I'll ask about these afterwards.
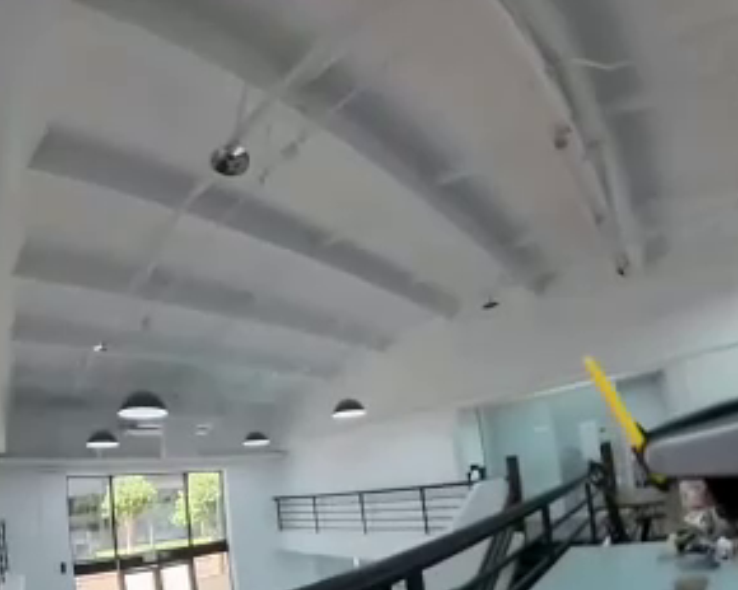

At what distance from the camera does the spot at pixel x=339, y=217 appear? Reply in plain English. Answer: Estimated at 406 cm.
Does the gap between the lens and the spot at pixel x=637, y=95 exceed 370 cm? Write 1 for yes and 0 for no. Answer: 0
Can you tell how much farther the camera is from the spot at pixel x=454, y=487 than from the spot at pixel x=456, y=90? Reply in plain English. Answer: My estimate is 264 cm.
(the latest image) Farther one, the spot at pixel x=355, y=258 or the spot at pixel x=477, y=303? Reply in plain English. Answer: The farther one is the spot at pixel x=477, y=303.
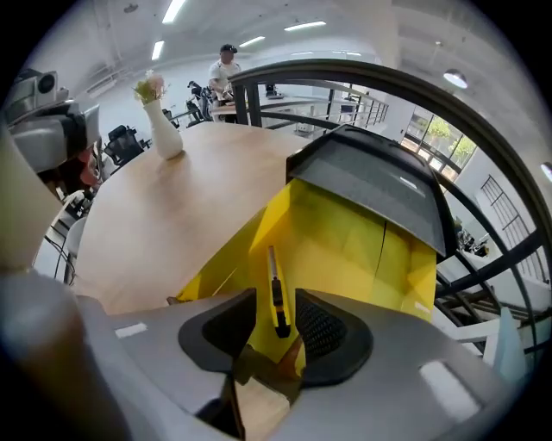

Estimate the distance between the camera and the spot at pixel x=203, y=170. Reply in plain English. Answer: It's roughly 29 cm from the lens.
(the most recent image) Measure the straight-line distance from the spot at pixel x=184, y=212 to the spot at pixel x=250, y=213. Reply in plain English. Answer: It's about 13 cm.
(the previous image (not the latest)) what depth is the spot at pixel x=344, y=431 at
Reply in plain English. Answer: The camera is 670 cm from the spot at pixel x=344, y=431.
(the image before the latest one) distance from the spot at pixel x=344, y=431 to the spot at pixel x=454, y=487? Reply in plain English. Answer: About 232 cm.
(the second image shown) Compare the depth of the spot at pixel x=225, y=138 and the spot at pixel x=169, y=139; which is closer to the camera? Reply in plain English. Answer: Should be the spot at pixel x=169, y=139.
